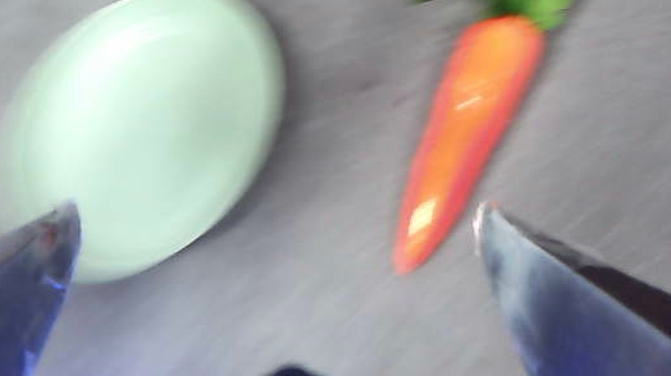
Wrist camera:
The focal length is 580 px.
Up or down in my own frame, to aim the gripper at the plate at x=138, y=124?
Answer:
down
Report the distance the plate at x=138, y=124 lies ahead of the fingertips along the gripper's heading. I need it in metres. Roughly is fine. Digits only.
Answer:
0.26
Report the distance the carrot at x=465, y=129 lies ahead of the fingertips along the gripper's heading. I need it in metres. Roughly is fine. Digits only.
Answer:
0.16
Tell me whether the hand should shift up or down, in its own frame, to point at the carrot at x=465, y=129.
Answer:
down
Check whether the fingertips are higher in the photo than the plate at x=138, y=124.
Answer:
no
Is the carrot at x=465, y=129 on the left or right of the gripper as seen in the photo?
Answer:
right
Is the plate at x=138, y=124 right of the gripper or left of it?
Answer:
left
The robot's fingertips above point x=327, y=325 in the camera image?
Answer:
yes
